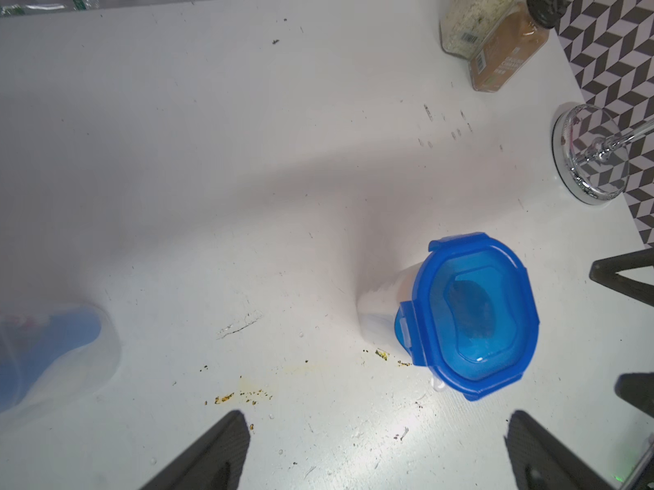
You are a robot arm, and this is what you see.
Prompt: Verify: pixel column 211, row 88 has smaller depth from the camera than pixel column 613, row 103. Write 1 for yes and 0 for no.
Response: 1

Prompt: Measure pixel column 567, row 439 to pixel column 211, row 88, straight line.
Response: 56 centimeters

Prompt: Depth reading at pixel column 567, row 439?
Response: 30 centimeters

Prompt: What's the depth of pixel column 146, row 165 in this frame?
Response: 27 centimeters

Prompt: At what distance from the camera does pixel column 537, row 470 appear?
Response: 6 centimeters

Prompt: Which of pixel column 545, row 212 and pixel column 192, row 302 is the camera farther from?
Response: pixel column 545, row 212

